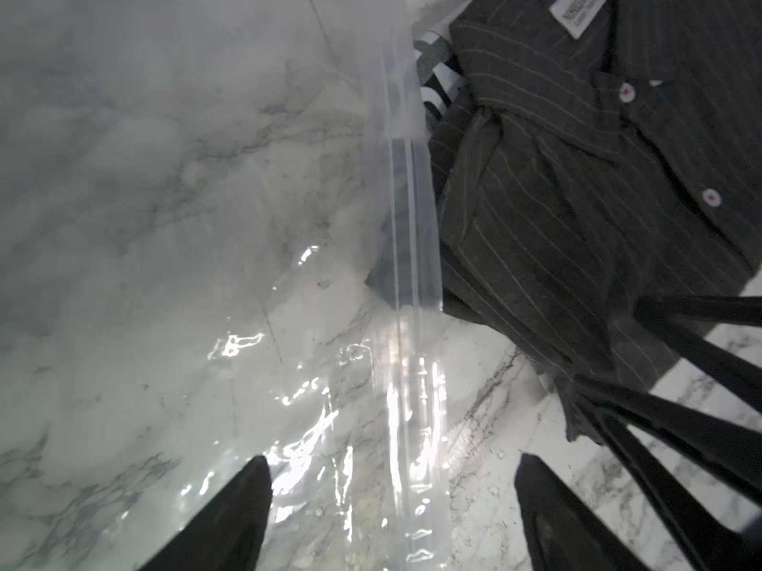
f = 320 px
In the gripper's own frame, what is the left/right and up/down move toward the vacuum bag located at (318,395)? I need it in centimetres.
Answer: The alignment correction needed for the vacuum bag located at (318,395) in the end effector's frame is 3.9cm to the left and 4.1cm down.
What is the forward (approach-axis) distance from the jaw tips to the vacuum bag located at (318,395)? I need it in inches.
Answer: The remaining forward travel before the fingers are even with the vacuum bag located at (318,395) is 2.8in.
